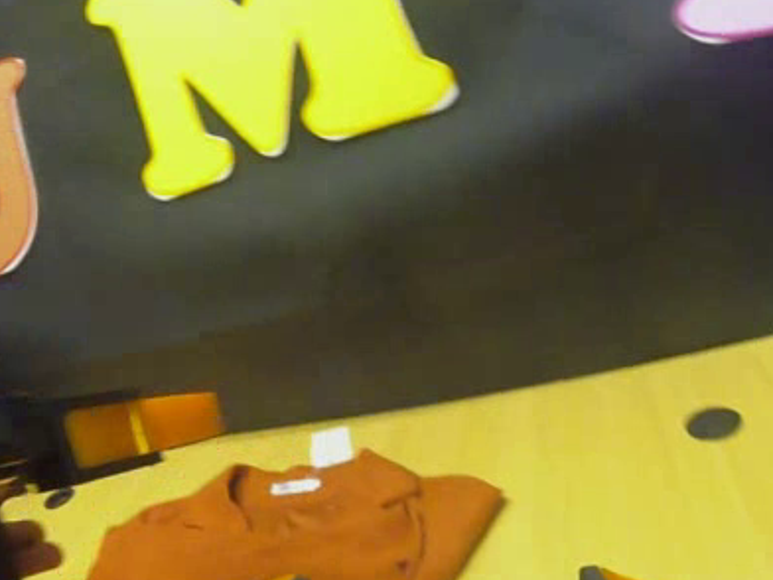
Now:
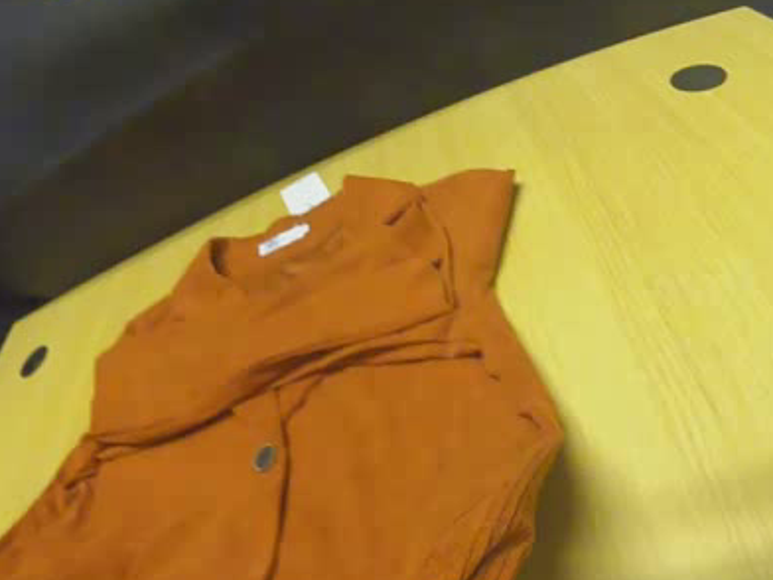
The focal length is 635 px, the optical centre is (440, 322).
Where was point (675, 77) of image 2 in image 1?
[691, 419]
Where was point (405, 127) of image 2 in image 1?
[438, 406]
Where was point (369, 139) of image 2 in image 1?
[404, 409]
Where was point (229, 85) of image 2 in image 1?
[287, 330]
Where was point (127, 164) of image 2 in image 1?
[184, 369]
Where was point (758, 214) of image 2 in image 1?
out of view
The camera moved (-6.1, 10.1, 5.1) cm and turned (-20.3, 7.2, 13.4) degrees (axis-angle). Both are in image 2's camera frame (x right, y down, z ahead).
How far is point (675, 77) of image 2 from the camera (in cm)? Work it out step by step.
In image 1: (691, 419)
Lens distortion: too large to triangulate
Estimated depth ≈ 55.2 cm
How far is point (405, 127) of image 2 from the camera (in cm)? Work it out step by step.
In image 1: (438, 406)
Lens distortion: too large to triangulate
Estimated depth ≈ 68.3 cm
